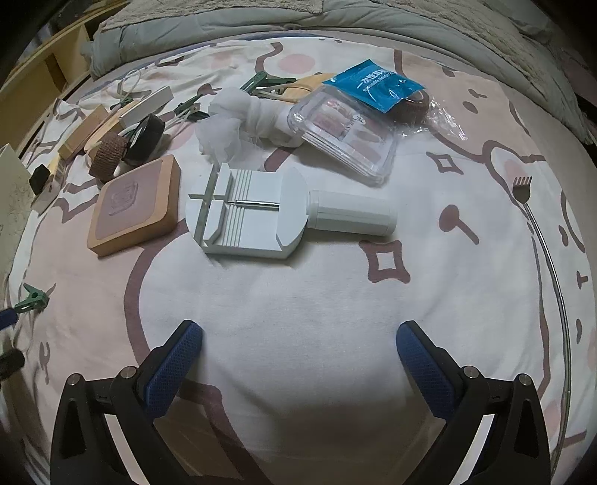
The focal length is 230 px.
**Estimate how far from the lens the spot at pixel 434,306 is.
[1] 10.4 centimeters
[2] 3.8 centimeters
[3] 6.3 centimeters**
1

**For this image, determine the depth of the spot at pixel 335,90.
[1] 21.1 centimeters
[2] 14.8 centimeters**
2

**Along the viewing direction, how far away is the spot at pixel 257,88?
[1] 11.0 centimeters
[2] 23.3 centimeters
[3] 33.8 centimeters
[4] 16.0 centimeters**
4

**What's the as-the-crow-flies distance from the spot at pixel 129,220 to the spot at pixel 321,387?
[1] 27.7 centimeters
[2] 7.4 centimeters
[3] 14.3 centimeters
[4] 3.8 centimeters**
3

